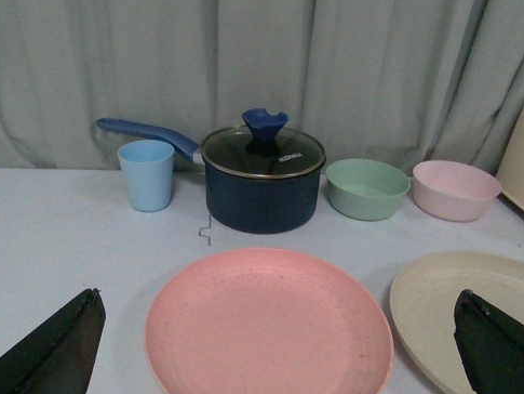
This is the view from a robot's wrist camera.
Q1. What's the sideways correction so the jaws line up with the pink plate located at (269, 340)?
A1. Right: 2.9 cm

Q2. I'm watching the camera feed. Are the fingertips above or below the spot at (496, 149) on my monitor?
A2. Below

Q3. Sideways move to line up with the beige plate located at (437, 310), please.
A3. Right: 20.7 cm

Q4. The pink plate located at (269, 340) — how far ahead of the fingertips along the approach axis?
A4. 21.8 cm

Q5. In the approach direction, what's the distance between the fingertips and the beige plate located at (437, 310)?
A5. 25.4 cm

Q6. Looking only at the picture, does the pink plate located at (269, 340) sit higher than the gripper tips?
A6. No

